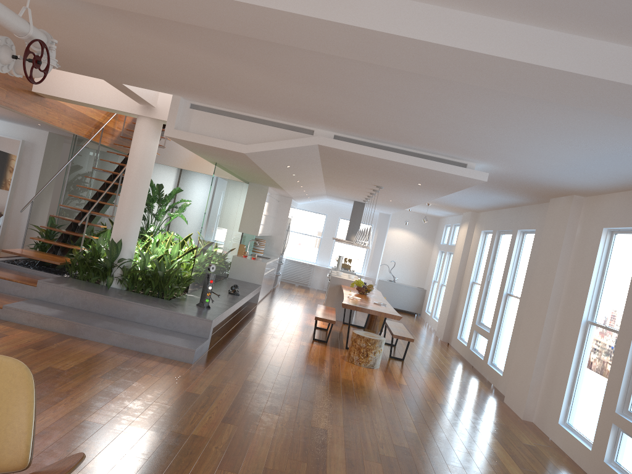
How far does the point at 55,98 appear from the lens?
7.13m

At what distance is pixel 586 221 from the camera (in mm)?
6217

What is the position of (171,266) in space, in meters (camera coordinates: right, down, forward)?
(-2.02, 0.41, 7.65)

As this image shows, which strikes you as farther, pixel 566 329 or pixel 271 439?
pixel 566 329

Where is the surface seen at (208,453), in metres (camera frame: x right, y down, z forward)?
(-0.73, 1.47, 3.73)

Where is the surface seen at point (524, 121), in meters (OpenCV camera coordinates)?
(1.46, -0.81, 3.83)

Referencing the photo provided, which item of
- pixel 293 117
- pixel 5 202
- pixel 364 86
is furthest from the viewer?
pixel 5 202

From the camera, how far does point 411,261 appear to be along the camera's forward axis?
15.1 m

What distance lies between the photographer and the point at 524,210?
837cm

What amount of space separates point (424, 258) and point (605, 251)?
928 cm

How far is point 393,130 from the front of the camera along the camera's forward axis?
16.7 ft

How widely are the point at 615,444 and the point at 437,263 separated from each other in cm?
940

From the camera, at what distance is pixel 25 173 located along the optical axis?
10263mm

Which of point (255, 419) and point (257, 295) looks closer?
point (255, 419)

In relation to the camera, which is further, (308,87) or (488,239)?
(488,239)

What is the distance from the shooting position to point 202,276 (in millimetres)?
8385

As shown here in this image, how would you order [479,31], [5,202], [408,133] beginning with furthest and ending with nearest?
[5,202], [408,133], [479,31]

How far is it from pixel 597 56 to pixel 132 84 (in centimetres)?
456

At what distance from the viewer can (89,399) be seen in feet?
13.7

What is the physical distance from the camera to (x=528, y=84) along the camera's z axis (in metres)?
2.86

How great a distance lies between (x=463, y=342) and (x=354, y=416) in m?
5.56

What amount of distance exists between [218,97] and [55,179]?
6.92 m

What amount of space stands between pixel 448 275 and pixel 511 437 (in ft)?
22.9
